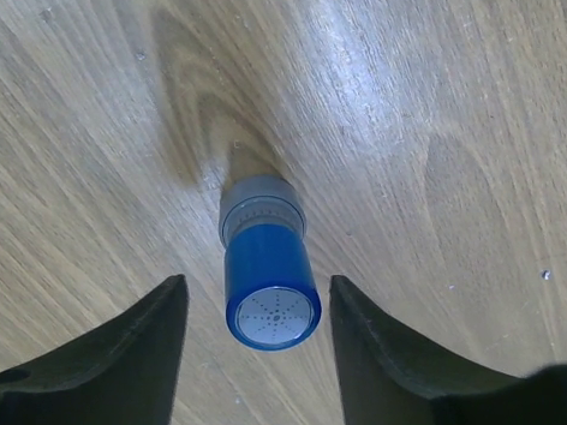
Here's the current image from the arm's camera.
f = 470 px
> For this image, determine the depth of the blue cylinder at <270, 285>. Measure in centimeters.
The z-distance from the camera to the blue cylinder at <270, 285> is 12.8cm.
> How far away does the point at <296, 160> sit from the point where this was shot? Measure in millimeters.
Seen from the camera, the point at <296, 160> lies at a depth of 179mm.
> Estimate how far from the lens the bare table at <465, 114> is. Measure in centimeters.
Looking through the camera, the bare table at <465, 114> is about 17.8cm away.
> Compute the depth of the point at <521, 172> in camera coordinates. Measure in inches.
The point at <521, 172> lies at roughly 7.5in from the camera.
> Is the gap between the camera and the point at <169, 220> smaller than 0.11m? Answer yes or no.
No.
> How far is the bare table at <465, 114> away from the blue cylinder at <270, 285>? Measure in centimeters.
Between the bare table at <465, 114> and the blue cylinder at <270, 285>, the distance is 10.4cm.
